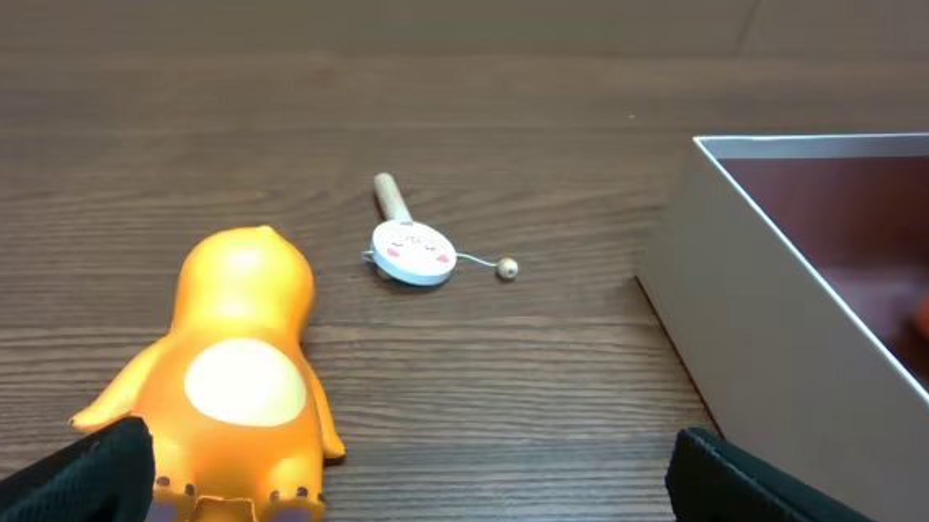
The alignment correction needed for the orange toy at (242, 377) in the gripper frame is 2.2 in left and 1.5 in down.
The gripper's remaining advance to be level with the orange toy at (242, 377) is 2.6 in.
